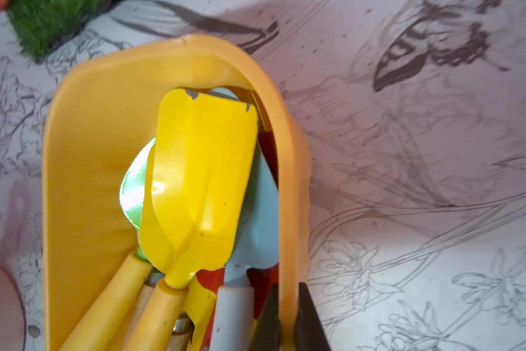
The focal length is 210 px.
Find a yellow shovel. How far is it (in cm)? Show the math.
Pixel: (207, 126)
Edges: (171, 331), (212, 96)
Span in pixels = √((212 - 171)² + (331 - 96)²) = 239 px
True span ≈ 11.8 cm
Depth = focal length × true span / span in pixels = 210 × 11.8 / 239 = 10.4 cm
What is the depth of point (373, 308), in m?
0.138
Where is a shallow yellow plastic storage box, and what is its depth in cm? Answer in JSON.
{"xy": [104, 109], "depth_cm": 13.3}
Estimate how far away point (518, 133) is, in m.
0.114
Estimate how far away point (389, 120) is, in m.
0.132
